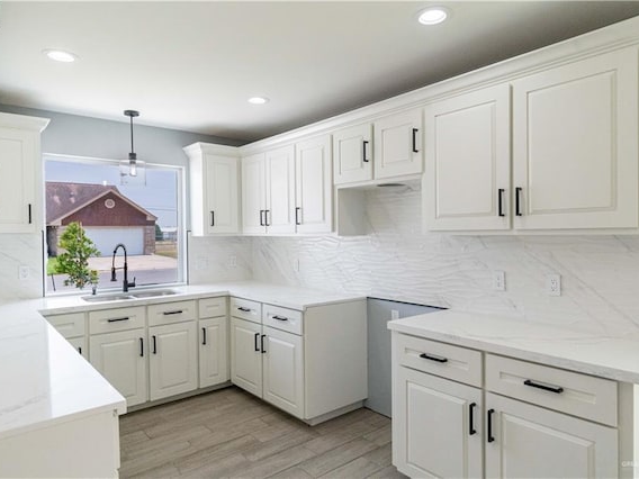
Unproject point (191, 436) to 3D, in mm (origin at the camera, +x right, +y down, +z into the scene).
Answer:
(-900, 1394, 3036)

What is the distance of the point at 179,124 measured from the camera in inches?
161

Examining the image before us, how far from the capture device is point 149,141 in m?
4.12

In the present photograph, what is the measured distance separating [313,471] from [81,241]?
2.63 meters

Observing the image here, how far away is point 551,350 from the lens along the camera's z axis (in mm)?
1834

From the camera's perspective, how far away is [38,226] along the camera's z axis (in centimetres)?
323

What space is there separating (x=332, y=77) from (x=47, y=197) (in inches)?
104

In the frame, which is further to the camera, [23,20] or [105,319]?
[105,319]

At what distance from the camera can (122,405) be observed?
4.49 feet

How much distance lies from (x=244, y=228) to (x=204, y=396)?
5.20ft

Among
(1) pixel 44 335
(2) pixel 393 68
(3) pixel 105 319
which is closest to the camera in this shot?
(1) pixel 44 335

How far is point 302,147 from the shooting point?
11.4ft

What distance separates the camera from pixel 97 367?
326 cm

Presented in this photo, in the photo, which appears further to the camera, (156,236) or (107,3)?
(156,236)

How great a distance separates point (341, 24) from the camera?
2.12 m

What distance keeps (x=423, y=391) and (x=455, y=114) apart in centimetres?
153

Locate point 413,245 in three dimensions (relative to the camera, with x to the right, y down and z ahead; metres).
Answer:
(0.68, 0.05, 3.10)

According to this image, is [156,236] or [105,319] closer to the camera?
[105,319]

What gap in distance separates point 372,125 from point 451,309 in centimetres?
134

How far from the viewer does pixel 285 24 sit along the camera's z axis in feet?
6.97

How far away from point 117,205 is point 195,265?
925 mm

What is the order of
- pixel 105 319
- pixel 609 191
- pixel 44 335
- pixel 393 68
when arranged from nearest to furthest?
pixel 609 191 < pixel 44 335 < pixel 393 68 < pixel 105 319

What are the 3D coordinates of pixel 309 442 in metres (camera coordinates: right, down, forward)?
(-0.06, 1.39, 2.93)
